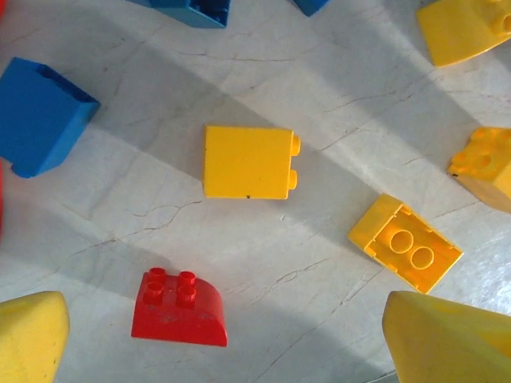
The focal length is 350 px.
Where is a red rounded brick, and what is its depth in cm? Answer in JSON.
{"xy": [179, 308], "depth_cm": 16.7}
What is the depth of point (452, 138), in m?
0.19
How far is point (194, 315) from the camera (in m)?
0.17
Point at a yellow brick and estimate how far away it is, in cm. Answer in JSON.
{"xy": [248, 162], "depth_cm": 15.3}
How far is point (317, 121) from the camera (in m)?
0.18
